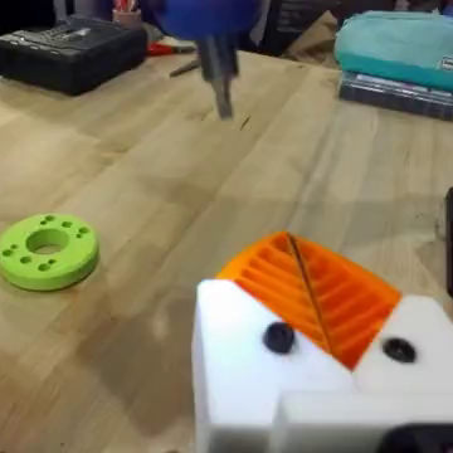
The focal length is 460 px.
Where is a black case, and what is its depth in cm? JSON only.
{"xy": [68, 57], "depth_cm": 69.4}
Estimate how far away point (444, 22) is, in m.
0.705
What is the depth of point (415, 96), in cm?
72.5
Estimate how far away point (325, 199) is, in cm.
52.3
